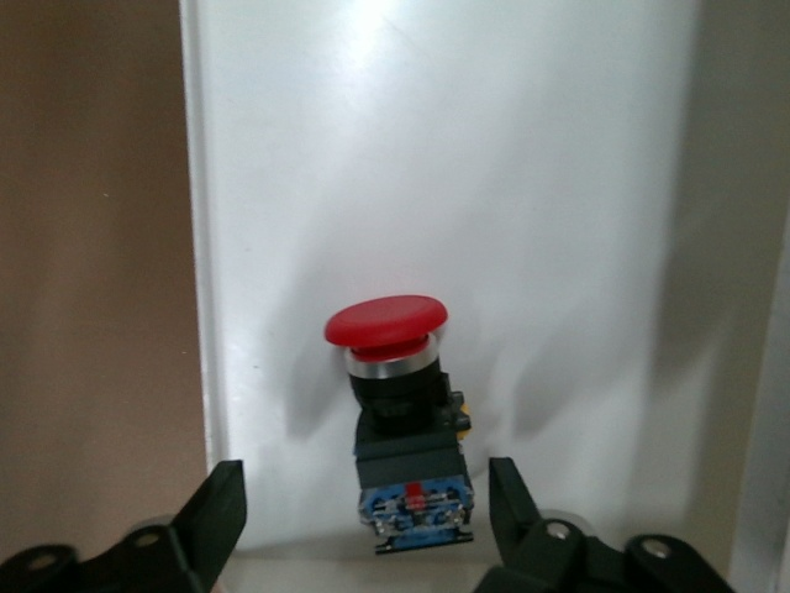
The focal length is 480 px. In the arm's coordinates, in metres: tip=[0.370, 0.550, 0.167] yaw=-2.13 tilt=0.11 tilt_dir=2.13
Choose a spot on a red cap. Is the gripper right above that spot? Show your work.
Red cap: at (385, 328)
Going straight down, the gripper lands at: (378, 405)
Offset right in the picture ~ 0.004 m
Offset up in the picture ~ 0.035 m
Picture right, in the arm's axes = (cos(yaw), sin(yaw)) = (cos(-2.13), sin(-2.13)) = (-0.531, -0.848)
Picture up, in the arm's axes = (-sin(yaw), cos(yaw)) = (0.848, -0.531)
Move = offset right * picture right + offset up * picture up = 0.004 * (-0.531, -0.848) + 0.035 * (0.848, -0.531) = (0.028, -0.022) m
Target = tip + move = (0.370, 0.550) + (0.028, -0.022) = (0.398, 0.528) m
Length of the move = sqrt(0.028**2 + (-0.022)**2) = 0.036 m
Lined up (within 0.02 m)? 0.036 >= 0.02, so no
